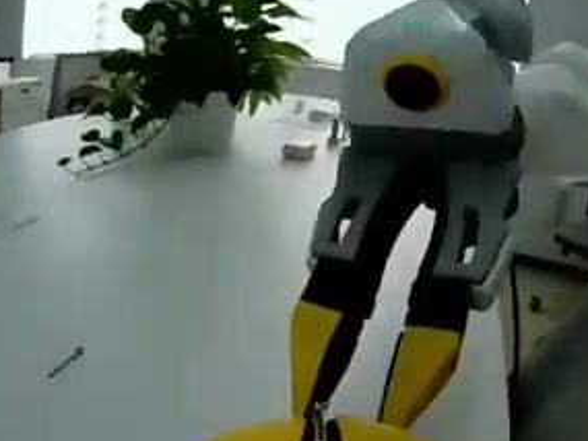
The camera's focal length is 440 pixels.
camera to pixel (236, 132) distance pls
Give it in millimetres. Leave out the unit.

1081

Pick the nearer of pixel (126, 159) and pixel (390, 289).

pixel (390, 289)

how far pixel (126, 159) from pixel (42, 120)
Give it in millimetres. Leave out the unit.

2752

